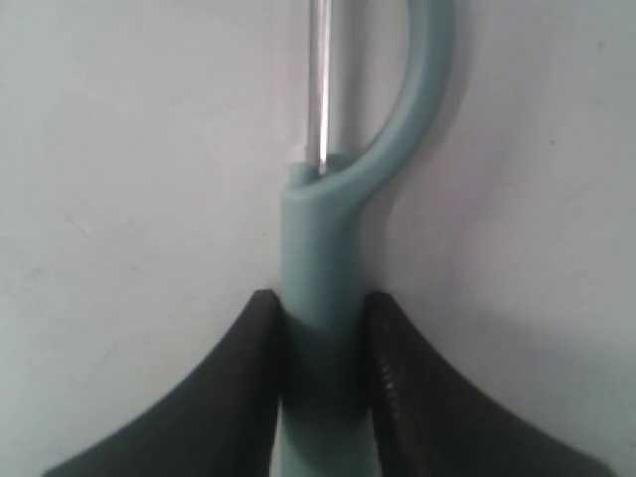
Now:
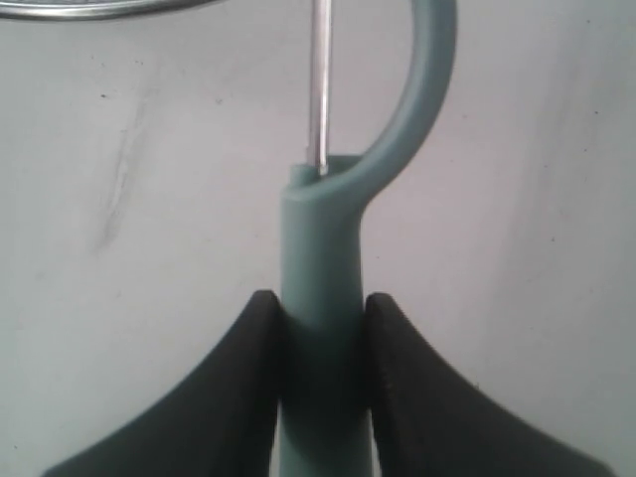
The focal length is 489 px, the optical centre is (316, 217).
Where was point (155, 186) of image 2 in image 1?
out of view
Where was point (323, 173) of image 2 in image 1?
moved
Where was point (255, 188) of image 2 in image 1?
[120, 126]
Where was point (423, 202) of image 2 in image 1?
[507, 183]
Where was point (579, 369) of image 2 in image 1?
out of view
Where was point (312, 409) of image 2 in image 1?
moved
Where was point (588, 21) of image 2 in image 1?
out of view
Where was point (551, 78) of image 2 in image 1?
out of view
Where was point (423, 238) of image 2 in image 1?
[494, 259]
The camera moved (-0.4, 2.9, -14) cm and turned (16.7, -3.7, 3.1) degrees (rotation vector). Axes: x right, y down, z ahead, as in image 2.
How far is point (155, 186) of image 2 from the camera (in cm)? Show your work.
Match in image 1: out of view, so can't triangulate
Depth by eye ≈ 24.6 cm
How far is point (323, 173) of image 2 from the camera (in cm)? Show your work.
Match in image 1: it moved, so can't triangulate
Depth by eye ≈ 10.9 cm
